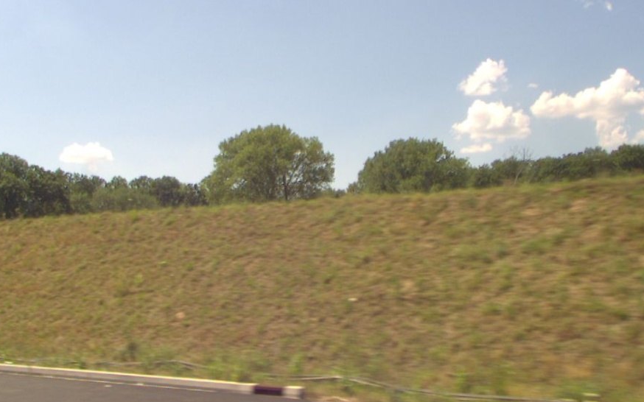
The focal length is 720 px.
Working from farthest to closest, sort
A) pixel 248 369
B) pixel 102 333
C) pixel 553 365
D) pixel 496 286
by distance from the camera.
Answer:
pixel 102 333, pixel 496 286, pixel 248 369, pixel 553 365

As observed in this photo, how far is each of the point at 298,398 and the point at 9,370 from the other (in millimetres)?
6009

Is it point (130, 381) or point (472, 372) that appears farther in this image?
point (130, 381)

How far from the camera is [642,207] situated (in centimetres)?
1245

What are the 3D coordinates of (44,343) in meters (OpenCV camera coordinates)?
(-5.65, 2.77, 14.09)

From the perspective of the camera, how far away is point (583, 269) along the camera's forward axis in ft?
37.3

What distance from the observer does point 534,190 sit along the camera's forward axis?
14166mm

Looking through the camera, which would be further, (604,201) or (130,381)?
(604,201)

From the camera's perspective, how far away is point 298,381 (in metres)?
10.7

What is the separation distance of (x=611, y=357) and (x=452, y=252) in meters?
3.86

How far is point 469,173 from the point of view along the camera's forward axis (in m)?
14.8

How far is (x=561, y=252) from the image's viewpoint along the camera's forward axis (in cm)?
1194

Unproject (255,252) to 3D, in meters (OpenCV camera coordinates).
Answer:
(-1.41, 1.03, 15.06)

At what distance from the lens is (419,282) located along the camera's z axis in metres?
12.3

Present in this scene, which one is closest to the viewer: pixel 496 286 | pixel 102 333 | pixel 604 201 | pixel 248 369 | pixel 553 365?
pixel 553 365

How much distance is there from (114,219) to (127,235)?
1.47 m

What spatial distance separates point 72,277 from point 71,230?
9.50 feet

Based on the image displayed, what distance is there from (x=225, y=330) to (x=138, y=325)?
214 centimetres

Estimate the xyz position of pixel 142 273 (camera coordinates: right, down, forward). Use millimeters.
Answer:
(-3940, 1521, 15500)

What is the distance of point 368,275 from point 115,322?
5230 mm

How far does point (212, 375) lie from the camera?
1091 cm

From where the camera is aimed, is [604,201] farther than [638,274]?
Yes

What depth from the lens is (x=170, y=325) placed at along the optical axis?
1352 centimetres
